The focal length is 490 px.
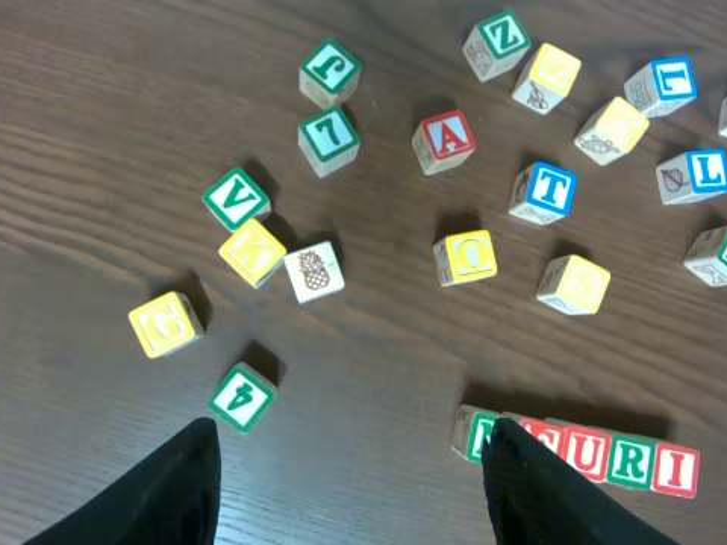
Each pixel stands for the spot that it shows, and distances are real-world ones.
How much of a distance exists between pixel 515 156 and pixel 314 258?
0.169 meters

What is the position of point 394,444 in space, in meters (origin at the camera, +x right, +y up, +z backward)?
(0.020, -0.113, -0.322)

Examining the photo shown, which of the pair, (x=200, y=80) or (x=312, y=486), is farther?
(x=200, y=80)

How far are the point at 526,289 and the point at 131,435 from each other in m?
0.278

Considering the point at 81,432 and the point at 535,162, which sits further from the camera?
the point at 535,162

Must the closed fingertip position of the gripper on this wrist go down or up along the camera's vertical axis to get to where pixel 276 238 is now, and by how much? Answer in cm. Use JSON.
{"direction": "up", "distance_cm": 5.5}

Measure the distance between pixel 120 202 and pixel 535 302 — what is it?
289 mm

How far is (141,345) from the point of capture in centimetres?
30.9

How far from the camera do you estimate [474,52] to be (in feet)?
1.147

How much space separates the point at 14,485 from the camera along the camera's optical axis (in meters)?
0.290

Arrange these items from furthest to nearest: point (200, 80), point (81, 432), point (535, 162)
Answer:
point (535, 162)
point (200, 80)
point (81, 432)

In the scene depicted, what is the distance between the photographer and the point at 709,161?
1.126 ft

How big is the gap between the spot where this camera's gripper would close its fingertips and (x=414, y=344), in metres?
0.240

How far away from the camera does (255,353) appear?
318mm

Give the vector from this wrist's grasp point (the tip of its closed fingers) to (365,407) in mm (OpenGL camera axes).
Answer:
(5, -55, -228)

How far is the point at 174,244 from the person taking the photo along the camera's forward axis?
31.9cm

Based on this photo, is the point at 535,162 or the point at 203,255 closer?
the point at 203,255

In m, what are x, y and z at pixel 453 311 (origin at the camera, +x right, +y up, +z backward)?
(0.061, -0.026, -0.338)

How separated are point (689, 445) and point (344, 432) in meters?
0.244

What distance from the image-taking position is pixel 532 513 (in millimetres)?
74

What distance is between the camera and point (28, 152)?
31.4 centimetres

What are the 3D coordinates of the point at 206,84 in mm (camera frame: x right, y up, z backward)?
(-108, 130, -335)

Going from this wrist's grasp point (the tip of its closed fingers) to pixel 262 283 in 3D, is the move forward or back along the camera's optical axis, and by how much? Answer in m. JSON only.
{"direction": "forward", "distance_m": 0.228}

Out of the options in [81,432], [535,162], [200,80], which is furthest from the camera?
[535,162]

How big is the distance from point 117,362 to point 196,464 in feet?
0.850

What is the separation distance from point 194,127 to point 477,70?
0.672ft

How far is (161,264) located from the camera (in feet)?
1.039
